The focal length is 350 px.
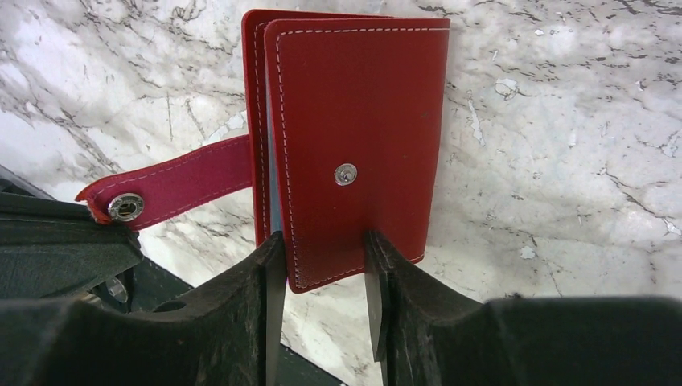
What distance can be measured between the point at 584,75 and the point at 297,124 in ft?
0.341

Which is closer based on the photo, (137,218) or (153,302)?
(137,218)

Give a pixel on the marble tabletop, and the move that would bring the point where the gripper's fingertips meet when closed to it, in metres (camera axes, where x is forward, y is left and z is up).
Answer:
(563, 161), offset (-0.013, -0.094, 0.032)

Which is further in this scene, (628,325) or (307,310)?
(307,310)

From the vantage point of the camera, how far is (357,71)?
0.377 feet

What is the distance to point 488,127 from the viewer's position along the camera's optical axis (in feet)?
0.472

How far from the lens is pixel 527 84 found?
0.133 metres

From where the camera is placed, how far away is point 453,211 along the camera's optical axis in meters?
0.164

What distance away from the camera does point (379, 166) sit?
135 millimetres

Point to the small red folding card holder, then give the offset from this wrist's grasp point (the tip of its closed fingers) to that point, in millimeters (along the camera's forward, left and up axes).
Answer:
[354,121], offset (-27, -11, 44)

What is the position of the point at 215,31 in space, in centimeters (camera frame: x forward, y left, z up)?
(18.6, 6.8, 8.8)

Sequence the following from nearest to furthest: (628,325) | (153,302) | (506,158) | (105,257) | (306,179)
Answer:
(628,325) → (105,257) → (306,179) → (506,158) → (153,302)

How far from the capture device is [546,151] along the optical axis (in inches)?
5.43

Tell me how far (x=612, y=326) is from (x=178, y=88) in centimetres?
23.4

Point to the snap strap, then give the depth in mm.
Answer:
(177, 185), 110 mm

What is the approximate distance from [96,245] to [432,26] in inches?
4.95

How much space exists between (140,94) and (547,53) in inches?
9.20

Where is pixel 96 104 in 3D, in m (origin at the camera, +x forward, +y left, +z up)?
(0.254, 0.182, 0.067)

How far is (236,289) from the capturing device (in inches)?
3.30

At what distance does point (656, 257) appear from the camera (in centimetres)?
13.4
